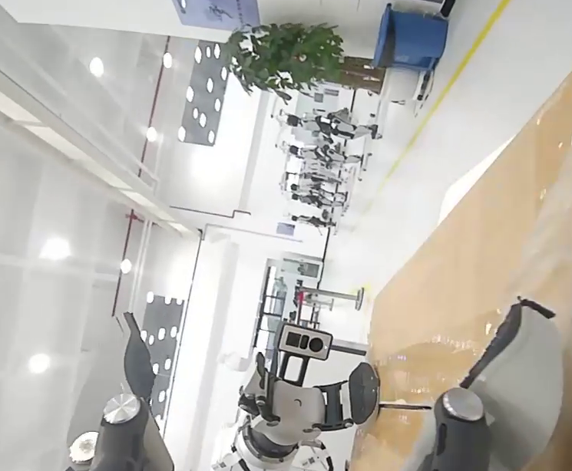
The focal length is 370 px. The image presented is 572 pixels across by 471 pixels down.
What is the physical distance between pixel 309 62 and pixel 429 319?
3224mm

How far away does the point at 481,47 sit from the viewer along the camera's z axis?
89.91 inches

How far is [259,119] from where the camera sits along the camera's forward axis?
5962 mm

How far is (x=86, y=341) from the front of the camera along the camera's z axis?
4877 millimetres

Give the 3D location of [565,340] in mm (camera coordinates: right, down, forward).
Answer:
(87, 34, 114)

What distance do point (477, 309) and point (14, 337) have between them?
4951 mm

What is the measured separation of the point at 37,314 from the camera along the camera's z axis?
420.2cm

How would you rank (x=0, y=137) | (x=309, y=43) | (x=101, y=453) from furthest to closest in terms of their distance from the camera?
(x=0, y=137) > (x=309, y=43) > (x=101, y=453)

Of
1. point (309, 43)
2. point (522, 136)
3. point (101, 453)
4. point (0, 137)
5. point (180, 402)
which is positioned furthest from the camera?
point (180, 402)

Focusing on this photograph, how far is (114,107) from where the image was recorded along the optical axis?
512.7 centimetres

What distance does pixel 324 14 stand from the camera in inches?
123.55

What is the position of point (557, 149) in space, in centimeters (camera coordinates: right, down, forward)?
(9.8, -3.0, 13.9)

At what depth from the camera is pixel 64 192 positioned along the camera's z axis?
15.205 ft

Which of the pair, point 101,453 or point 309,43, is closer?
point 101,453

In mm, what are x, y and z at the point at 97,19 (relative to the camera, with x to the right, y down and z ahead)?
(-1621, -1819, 3379)

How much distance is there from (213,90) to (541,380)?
652.8 cm

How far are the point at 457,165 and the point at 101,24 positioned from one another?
3.190 meters

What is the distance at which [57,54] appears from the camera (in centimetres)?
425.1

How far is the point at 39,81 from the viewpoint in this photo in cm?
397.5

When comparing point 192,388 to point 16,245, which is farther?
point 192,388

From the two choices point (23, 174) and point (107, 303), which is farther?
point (107, 303)

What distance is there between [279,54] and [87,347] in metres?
4.305

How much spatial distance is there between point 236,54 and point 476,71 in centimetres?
185.4
